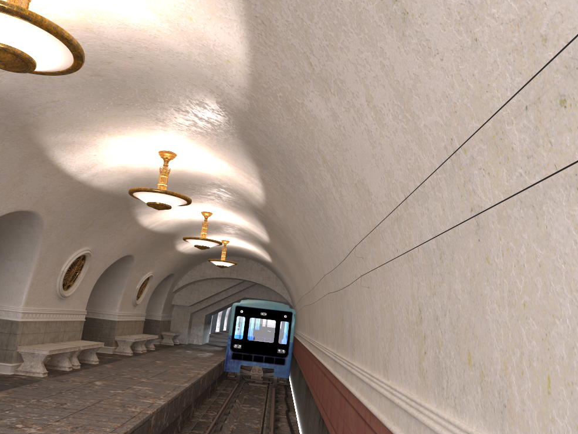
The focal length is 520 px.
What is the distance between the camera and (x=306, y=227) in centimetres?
710

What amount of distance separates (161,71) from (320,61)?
2.96 m

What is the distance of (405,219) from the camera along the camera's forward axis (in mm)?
2687

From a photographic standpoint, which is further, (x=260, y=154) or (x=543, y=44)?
(x=260, y=154)

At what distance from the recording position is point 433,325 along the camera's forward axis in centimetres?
240

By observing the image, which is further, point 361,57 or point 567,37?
point 361,57

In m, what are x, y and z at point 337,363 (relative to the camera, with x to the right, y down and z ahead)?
(0.56, 1.71, 6.07)

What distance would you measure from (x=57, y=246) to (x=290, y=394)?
36.2 feet

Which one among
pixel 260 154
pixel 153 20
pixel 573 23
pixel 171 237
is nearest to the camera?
pixel 573 23

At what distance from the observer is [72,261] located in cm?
1116

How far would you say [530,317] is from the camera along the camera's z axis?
1482mm

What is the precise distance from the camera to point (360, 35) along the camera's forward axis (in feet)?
7.79

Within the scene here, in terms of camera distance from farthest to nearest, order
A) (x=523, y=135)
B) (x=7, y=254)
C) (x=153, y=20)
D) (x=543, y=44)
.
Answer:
(x=7, y=254), (x=153, y=20), (x=523, y=135), (x=543, y=44)

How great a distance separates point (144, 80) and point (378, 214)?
12.2 feet

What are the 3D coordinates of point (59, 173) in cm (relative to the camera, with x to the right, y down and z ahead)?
(-367, -69, 832)

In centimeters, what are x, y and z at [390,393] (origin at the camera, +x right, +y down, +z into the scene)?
(63, 109, 322)

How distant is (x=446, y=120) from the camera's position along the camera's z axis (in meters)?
1.88

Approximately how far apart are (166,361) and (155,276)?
4.16 metres

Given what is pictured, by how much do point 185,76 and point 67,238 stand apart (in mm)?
6420

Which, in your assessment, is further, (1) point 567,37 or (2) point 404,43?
(2) point 404,43

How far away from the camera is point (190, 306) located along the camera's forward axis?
23821 mm

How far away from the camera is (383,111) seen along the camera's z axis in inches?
99.0

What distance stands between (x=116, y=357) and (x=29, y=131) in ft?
30.4
